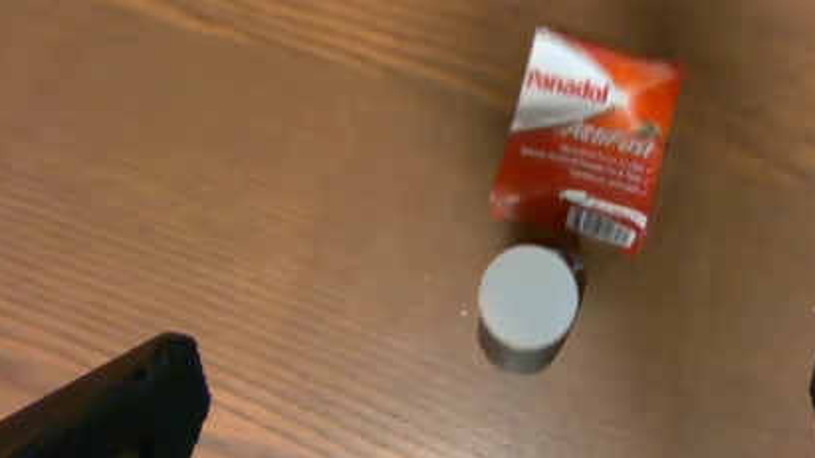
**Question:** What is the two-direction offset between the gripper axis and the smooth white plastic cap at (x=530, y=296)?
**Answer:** 11 mm to the right, then 54 mm down.

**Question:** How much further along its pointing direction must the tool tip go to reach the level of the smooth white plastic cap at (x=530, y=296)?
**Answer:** About 80 mm.

